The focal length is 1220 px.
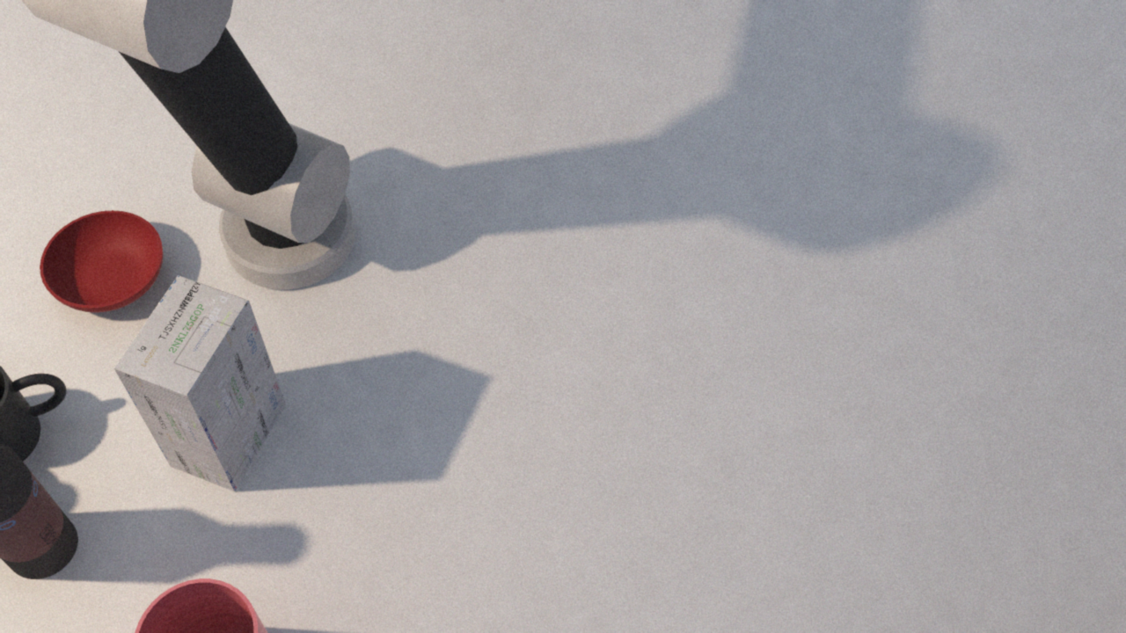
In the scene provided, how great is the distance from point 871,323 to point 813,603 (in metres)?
0.297

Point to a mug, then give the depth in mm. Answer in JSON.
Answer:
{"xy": [22, 414], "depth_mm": 1068}

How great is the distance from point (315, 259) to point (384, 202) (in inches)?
4.63

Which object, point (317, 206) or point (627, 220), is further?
point (627, 220)

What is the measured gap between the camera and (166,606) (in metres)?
0.930

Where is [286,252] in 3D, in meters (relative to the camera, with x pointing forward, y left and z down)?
(1.179, 0.268, -0.062)

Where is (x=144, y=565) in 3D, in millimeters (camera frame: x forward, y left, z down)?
(1043, 358, 213)

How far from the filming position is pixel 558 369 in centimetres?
115.6

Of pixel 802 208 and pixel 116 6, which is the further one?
pixel 802 208

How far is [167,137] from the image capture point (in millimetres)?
1299

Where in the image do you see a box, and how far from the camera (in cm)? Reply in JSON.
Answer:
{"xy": [203, 381], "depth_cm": 95.0}

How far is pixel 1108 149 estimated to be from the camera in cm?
131.9

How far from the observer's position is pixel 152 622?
0.923 m

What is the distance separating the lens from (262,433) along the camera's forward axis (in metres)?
1.098

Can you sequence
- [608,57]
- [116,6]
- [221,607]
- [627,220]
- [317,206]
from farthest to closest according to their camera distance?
[608,57]
[627,220]
[317,206]
[221,607]
[116,6]

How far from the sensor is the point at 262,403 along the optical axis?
107.5cm

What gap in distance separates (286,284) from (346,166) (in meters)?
0.131

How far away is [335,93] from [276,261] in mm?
254

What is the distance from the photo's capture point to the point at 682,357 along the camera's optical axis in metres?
1.166
